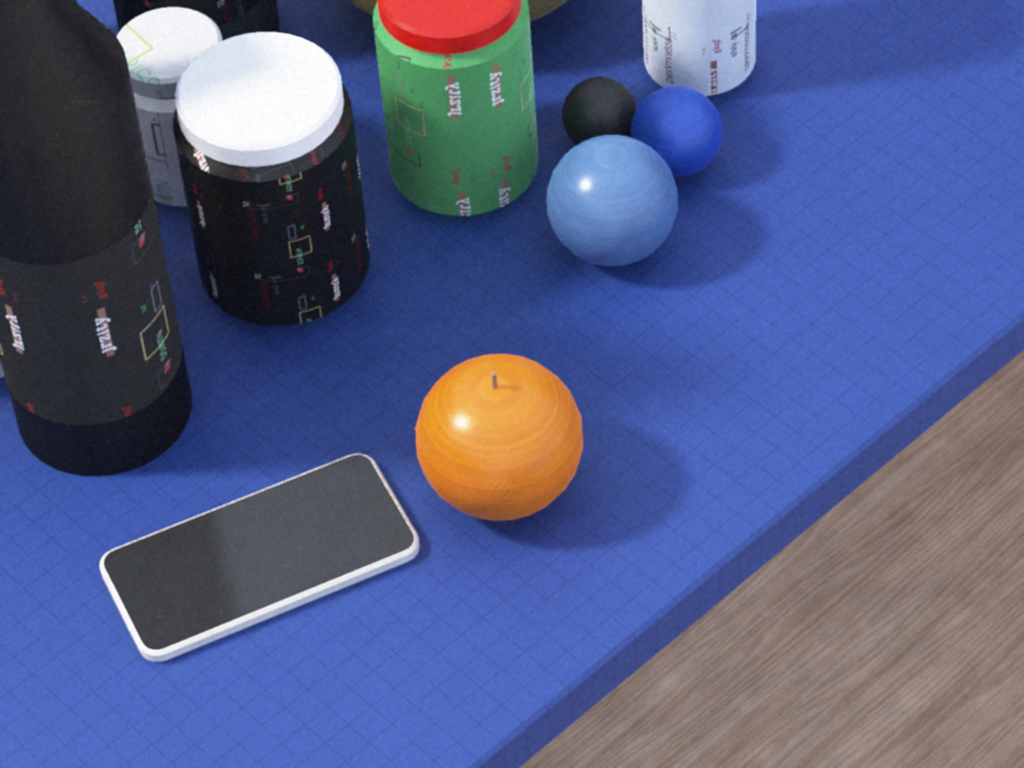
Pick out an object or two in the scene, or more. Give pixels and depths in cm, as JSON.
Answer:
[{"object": "ball", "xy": [598, 109], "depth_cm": 175.1}, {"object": "jar", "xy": [271, 178], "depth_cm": 162.5}]

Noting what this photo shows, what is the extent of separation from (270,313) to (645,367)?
191 millimetres

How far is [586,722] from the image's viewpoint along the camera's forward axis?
2624 millimetres

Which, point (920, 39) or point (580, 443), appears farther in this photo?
point (920, 39)

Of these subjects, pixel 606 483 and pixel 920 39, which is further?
pixel 920 39

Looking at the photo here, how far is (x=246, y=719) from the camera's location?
61.32 inches

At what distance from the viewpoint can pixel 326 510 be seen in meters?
1.624

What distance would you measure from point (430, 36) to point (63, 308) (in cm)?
23.6

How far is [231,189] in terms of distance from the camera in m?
1.632

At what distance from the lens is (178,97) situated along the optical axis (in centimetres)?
163.7

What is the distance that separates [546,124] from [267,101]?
0.214m

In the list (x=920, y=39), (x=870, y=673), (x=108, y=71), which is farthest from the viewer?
(x=870, y=673)

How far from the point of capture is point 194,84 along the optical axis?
5.386 ft

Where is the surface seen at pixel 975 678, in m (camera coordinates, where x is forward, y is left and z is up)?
(2.632, -0.362, -0.230)

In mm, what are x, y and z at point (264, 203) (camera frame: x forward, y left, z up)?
(1636, 120, 88)

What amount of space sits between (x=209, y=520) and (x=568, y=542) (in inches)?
6.83

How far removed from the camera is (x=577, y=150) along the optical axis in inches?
66.86

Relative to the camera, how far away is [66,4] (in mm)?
1477
